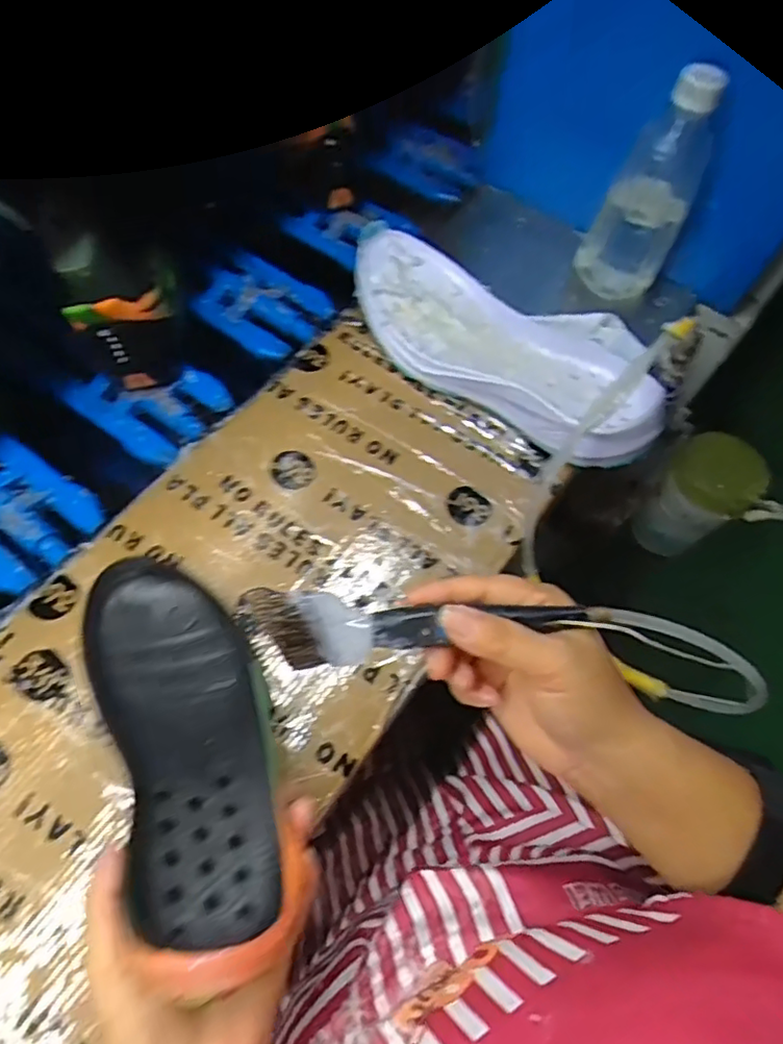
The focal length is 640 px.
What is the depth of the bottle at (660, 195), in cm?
50.8
